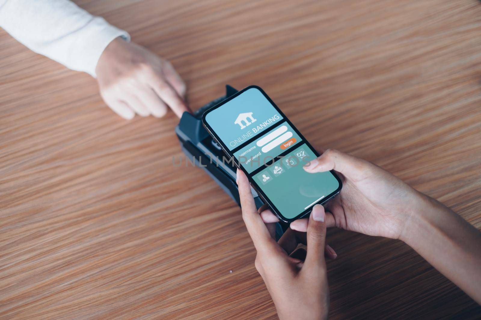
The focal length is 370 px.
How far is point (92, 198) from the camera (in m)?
0.389
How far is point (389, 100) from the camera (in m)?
0.430
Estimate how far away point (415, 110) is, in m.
0.422
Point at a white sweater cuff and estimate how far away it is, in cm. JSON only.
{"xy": [93, 44], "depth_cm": 43.8}
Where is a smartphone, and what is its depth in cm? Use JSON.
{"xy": [270, 153], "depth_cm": 35.9}
